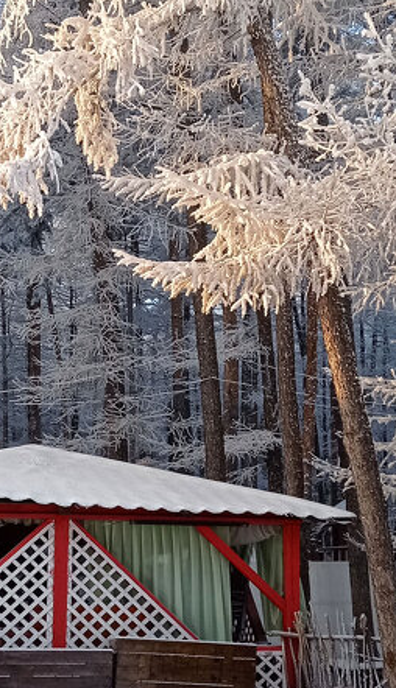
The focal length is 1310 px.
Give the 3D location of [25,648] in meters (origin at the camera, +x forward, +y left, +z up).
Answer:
(10.31, 1.35, -2.38)

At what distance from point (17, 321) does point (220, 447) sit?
17104mm

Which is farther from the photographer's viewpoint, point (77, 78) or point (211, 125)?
point (211, 125)

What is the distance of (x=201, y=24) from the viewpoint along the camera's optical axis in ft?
38.1

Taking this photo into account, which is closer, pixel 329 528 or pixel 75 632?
pixel 75 632

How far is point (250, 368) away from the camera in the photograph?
2754 centimetres

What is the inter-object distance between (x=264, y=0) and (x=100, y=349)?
11166 mm

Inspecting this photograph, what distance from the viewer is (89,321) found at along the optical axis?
71.0 ft

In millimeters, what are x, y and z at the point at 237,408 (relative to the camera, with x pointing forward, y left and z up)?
(21899, -659, -1073)

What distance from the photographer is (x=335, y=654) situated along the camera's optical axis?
35.9ft

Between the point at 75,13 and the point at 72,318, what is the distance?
4867 mm

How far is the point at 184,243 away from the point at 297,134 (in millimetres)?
15460

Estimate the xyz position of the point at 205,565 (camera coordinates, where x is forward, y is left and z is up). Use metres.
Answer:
(12.25, -0.06, -2.06)

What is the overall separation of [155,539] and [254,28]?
15.6ft

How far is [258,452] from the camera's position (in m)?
21.7

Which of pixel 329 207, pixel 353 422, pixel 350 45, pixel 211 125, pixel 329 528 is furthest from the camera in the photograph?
pixel 329 528

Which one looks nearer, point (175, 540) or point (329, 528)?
point (175, 540)

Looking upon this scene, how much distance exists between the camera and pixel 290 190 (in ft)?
29.3

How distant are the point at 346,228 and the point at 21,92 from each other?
103 inches

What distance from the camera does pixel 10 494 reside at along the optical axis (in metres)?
10.5

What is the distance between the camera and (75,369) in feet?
68.4

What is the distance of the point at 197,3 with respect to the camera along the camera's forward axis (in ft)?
32.0

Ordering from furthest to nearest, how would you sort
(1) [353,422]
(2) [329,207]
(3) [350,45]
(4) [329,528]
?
(4) [329,528]
(3) [350,45]
(1) [353,422]
(2) [329,207]
